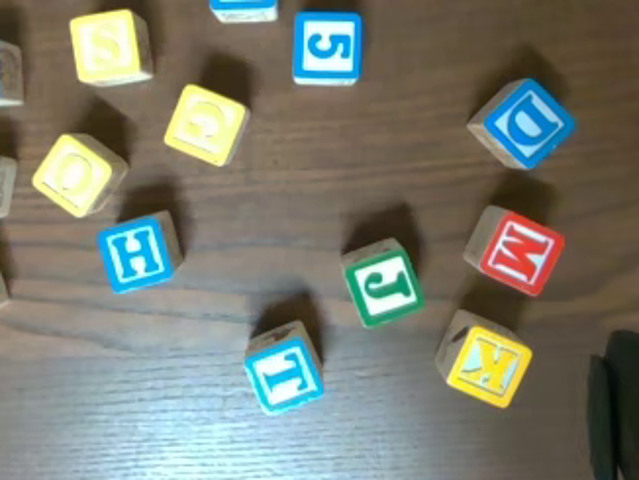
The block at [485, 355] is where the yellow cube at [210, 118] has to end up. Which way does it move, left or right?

right

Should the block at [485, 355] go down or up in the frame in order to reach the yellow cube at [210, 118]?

up

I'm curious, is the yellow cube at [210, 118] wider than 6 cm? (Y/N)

N

